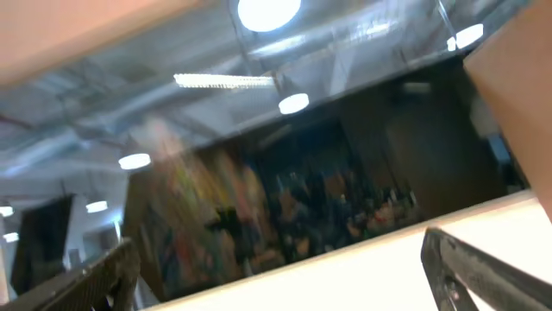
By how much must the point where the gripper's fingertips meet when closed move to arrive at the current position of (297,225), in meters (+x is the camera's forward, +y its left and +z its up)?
(0.761, -0.072, -0.183)

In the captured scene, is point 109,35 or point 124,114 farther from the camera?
point 124,114

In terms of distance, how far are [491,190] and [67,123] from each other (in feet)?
6.862

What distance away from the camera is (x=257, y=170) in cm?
91.0

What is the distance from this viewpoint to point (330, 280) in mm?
758

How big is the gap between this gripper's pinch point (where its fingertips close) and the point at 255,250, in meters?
0.804

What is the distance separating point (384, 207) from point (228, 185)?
0.488 metres

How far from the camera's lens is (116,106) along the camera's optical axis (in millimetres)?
1642

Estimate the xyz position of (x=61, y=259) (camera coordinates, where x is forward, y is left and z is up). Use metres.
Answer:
(0.903, 0.691, -0.343)

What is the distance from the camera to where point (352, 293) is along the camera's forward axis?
74.1cm

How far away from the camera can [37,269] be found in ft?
2.989

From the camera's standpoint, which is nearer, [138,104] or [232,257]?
[232,257]

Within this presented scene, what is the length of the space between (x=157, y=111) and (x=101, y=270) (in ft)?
5.505

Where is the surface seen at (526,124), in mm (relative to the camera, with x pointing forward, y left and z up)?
(645, -589, 69)

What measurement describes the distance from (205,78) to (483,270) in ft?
5.424

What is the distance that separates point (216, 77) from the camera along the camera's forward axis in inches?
62.40

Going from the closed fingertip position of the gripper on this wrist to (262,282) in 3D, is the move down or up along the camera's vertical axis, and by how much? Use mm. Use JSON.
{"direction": "down", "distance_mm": 327}

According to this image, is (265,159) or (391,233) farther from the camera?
(265,159)

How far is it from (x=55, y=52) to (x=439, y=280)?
4.354 ft

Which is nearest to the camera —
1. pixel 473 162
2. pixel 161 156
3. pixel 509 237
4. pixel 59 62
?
pixel 509 237

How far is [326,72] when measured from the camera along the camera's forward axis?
154.1cm

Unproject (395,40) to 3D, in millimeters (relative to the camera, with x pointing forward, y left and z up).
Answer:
(1500, -658, 615)

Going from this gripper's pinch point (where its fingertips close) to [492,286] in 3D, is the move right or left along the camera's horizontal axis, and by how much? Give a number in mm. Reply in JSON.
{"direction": "right", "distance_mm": 49}

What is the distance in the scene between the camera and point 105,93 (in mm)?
1655

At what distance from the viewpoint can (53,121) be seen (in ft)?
5.547

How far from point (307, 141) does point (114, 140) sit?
128.1 centimetres

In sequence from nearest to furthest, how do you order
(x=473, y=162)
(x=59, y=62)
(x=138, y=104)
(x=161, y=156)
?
(x=473, y=162), (x=161, y=156), (x=59, y=62), (x=138, y=104)
